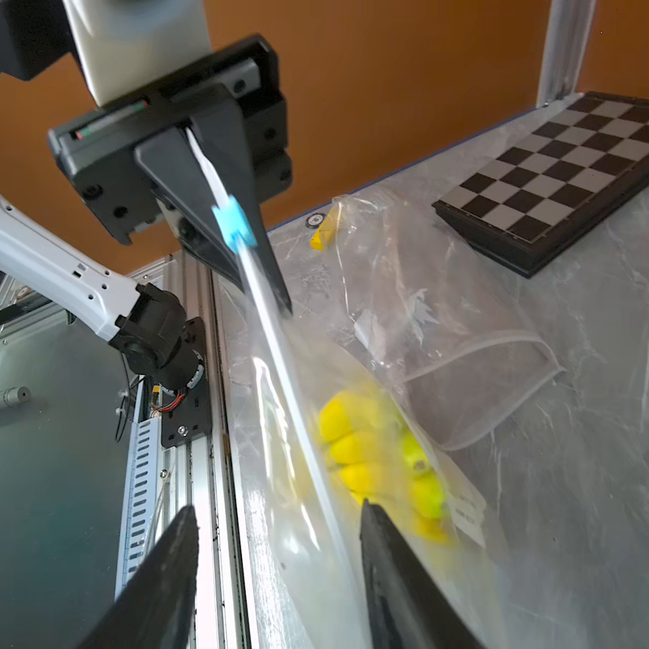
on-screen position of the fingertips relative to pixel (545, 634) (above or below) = above
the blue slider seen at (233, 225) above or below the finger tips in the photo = above
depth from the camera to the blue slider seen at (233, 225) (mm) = 135
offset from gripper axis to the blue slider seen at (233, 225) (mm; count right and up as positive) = -19, 56
